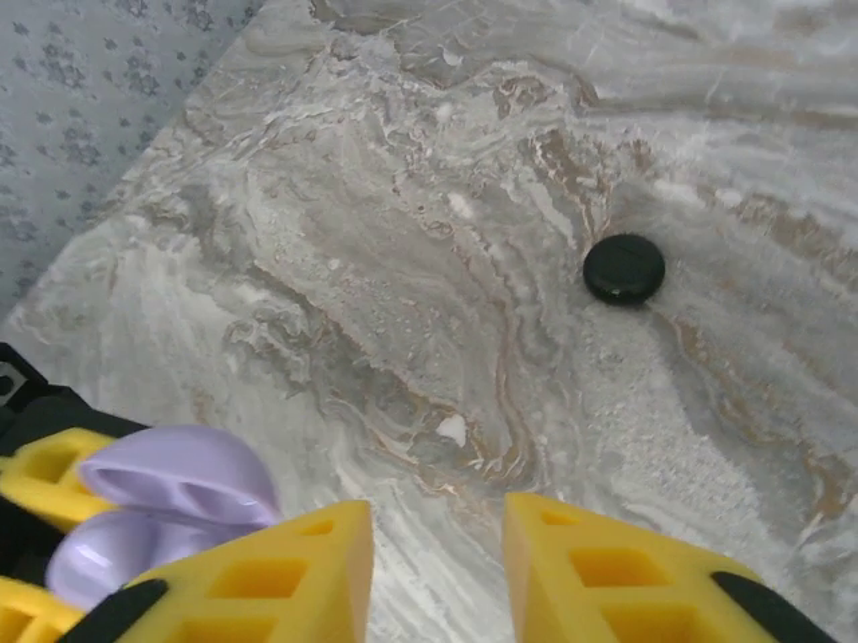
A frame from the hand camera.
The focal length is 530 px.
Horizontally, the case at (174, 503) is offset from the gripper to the left.
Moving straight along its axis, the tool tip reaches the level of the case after 0.02 metres.
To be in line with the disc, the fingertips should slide 0.12 metres to the right.
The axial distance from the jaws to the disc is 0.24 metres.
